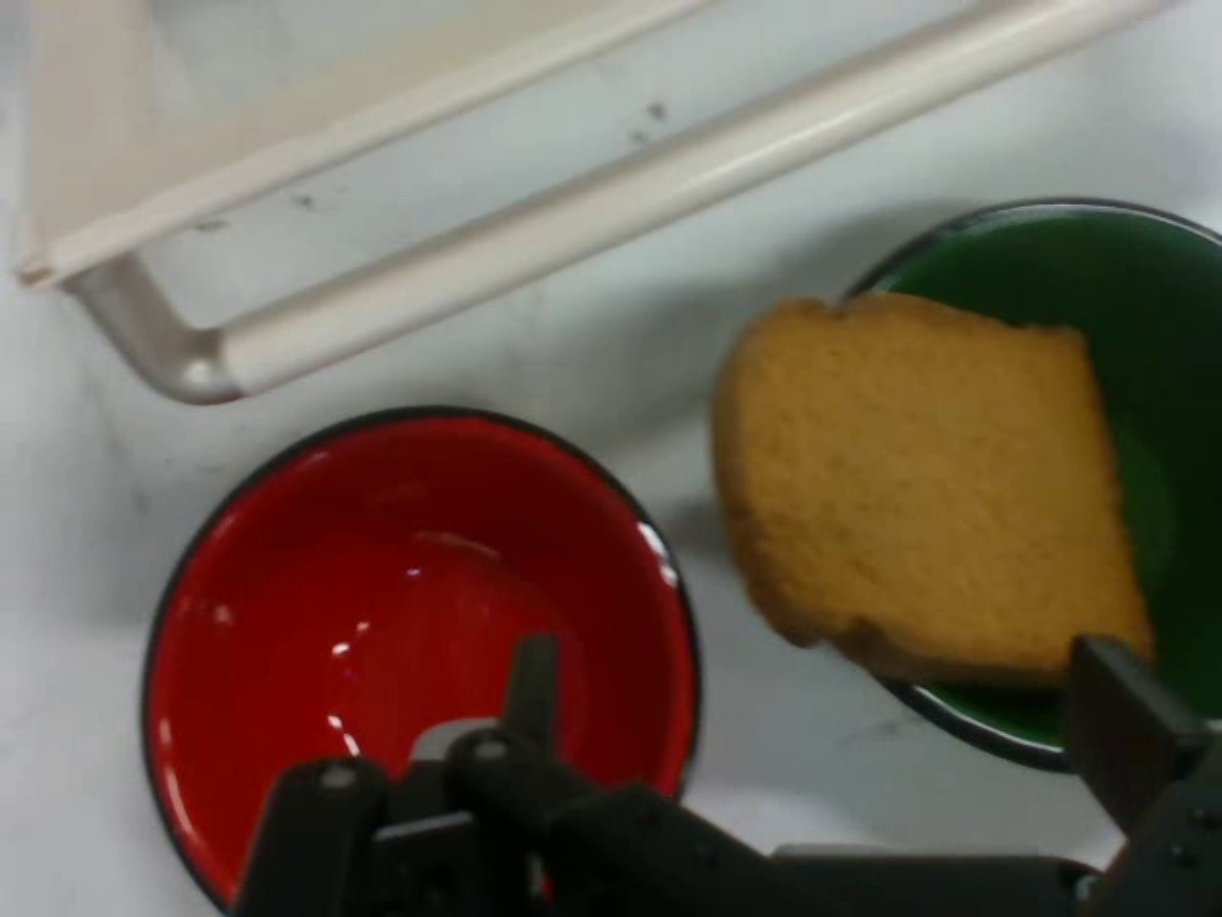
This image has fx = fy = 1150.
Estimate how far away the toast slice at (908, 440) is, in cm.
30.4
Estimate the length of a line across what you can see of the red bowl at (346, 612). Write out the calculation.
True size: about 15.0 cm
Edge pixels: (144, 699), (672, 567)
Apparent size = sqrt((672 - 144)^2 + (699 - 567)^2) = 544 px
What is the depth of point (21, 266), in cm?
26.4
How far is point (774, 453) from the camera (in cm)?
28.9
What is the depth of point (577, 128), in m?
0.420
